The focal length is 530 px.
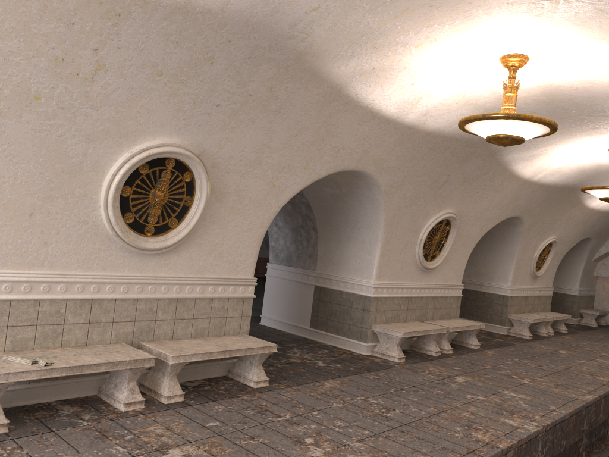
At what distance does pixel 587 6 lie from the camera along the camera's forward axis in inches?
158

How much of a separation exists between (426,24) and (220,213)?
3016 millimetres

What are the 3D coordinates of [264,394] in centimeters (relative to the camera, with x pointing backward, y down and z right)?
(-601, 189, -46)

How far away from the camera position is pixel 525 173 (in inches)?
398

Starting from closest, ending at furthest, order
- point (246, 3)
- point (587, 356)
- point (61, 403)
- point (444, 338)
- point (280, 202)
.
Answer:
1. point (246, 3)
2. point (61, 403)
3. point (280, 202)
4. point (444, 338)
5. point (587, 356)

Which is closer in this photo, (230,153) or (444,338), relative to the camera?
(230,153)

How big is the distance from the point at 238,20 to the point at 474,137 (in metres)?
4.70

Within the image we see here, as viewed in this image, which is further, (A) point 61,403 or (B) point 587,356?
(B) point 587,356

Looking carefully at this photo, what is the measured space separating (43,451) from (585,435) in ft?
25.0

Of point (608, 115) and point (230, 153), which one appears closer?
point (230, 153)

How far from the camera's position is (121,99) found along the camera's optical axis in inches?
187

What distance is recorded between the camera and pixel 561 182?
11236mm

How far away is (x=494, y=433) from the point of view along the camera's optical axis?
5602 millimetres

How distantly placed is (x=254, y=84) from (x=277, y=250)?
5403mm

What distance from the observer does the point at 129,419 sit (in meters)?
4.79

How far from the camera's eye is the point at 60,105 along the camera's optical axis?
4464mm

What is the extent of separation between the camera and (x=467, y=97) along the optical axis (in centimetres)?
677

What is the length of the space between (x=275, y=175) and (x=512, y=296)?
9.18 meters

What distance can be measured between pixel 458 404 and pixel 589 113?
4.37m

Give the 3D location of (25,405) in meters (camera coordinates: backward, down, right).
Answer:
(-4.82, 1.62, -2.55)

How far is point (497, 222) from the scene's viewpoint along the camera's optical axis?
37.4ft

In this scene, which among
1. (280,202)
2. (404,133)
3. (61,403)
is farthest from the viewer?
(404,133)

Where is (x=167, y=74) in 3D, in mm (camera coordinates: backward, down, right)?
(-4795, -1398, -1246)
